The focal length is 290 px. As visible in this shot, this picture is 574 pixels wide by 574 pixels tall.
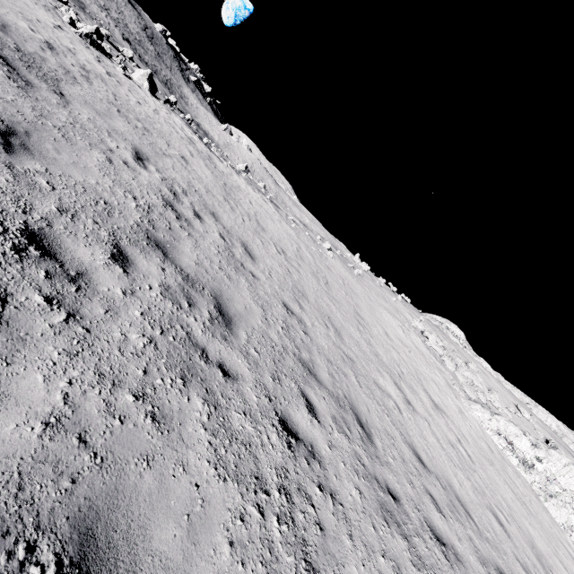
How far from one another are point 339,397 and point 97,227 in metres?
5.86

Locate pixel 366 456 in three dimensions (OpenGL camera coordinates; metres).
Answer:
(1.59, -3.38, -5.74)

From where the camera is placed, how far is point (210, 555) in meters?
2.41

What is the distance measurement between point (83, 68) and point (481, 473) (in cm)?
2060

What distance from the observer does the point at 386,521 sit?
470 cm

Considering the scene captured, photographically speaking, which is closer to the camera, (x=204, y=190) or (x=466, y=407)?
(x=204, y=190)

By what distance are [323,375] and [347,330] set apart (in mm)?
4606

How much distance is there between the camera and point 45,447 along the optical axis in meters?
2.07

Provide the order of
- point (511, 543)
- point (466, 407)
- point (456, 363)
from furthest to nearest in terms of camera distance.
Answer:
point (456, 363) → point (466, 407) → point (511, 543)

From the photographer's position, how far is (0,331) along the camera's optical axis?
237cm

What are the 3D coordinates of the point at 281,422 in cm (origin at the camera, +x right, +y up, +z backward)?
(-9, -210, -443)

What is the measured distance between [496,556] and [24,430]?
33.6 ft

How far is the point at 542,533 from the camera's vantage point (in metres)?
10.6

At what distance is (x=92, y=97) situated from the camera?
873cm

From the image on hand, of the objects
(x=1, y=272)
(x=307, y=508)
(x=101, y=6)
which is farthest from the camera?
(x=101, y=6)

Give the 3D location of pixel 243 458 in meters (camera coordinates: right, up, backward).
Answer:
(-0.52, -2.04, -3.42)

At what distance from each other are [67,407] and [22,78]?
7.49 m

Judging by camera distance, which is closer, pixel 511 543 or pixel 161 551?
pixel 161 551

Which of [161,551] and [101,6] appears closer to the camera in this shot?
[161,551]

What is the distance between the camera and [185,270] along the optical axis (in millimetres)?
5477

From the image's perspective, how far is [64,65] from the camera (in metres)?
8.90

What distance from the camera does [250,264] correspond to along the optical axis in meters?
8.58

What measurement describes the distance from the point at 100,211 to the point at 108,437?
12.2ft
